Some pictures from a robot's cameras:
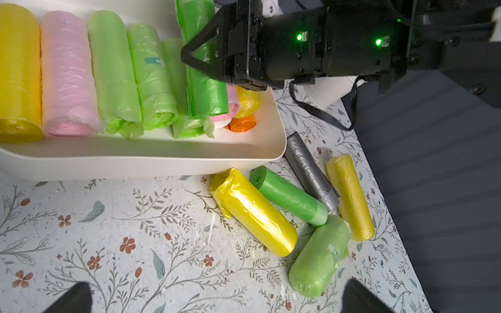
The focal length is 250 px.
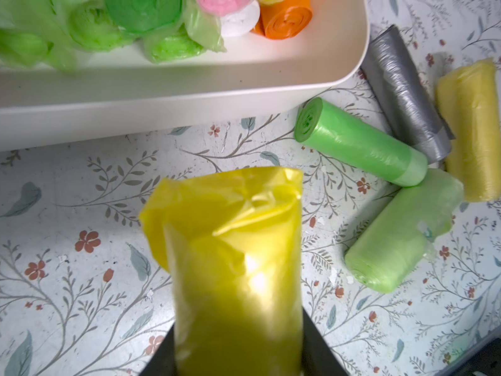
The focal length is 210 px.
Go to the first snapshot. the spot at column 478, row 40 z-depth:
162 millimetres
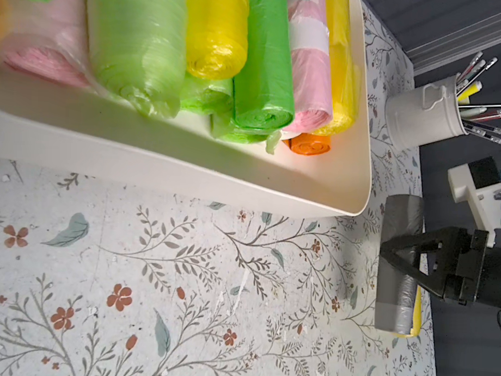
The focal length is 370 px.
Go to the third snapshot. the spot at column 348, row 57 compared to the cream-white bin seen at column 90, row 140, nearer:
The cream-white bin seen at column 90, row 140
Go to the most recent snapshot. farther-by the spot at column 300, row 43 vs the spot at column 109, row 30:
111 millimetres
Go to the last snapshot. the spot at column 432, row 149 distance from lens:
780 millimetres
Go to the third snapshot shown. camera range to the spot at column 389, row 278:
384 millimetres
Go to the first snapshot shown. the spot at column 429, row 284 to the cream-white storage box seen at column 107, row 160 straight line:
770 millimetres
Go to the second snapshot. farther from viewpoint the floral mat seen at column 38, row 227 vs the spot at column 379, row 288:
The spot at column 379, row 288
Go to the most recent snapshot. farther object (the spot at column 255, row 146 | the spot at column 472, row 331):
The spot at column 472, row 331
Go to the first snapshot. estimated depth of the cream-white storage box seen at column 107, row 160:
211 millimetres
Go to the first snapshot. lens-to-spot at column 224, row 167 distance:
332 millimetres
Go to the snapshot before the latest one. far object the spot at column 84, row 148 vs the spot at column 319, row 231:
The spot at column 319, row 231
